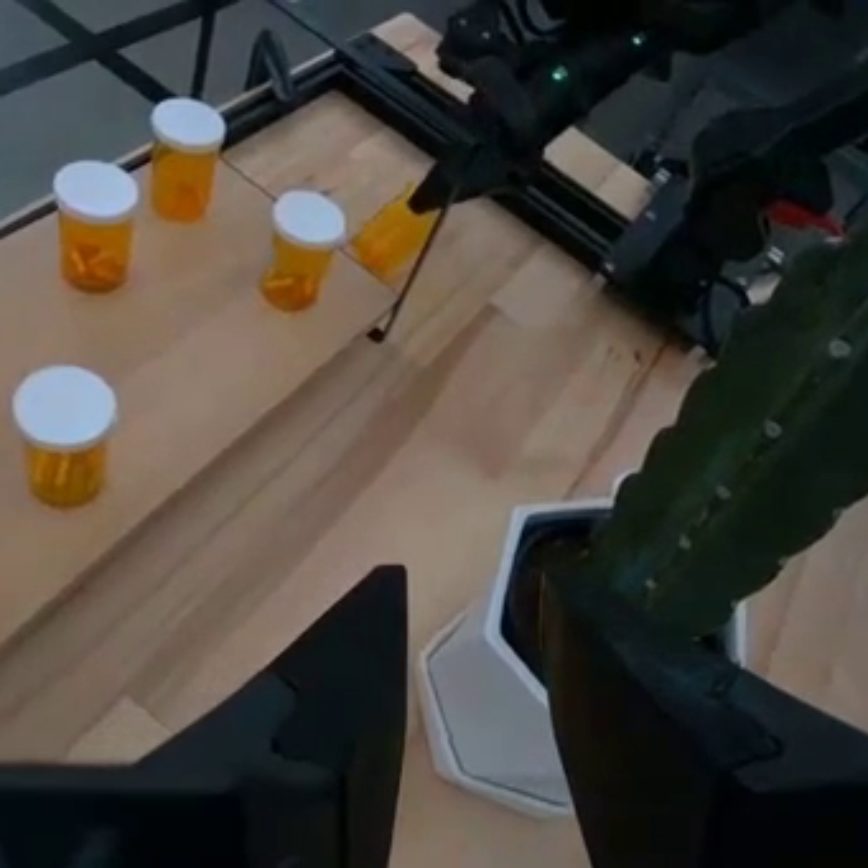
To line the gripper up with the cactus, it needs to move 11.2 centimeters to the right.
In the gripper's forward direction, the gap from the tips to the cactus measures 14.0 centimeters.
